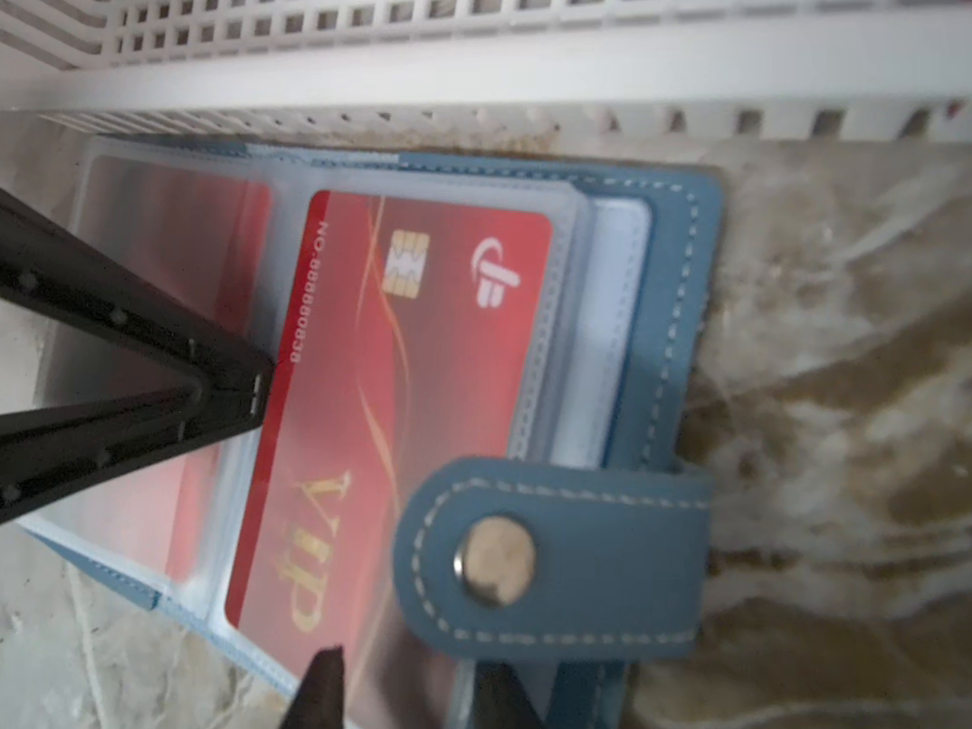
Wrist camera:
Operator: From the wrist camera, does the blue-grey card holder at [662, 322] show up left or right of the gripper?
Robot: I'm going with right.
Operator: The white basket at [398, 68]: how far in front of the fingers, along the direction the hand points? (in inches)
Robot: About 0.8 inches.
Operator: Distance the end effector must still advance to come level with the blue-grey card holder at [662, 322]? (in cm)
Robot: Approx. 2.0 centimeters.
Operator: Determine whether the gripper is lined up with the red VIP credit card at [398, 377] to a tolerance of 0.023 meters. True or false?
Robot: False
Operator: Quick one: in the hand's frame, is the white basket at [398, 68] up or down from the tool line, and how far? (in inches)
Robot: Move 3.2 inches up.
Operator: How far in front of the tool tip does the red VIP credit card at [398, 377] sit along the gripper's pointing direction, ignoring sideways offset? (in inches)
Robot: Approximately 1.2 inches.
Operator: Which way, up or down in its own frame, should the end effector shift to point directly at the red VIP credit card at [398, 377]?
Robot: Go up.
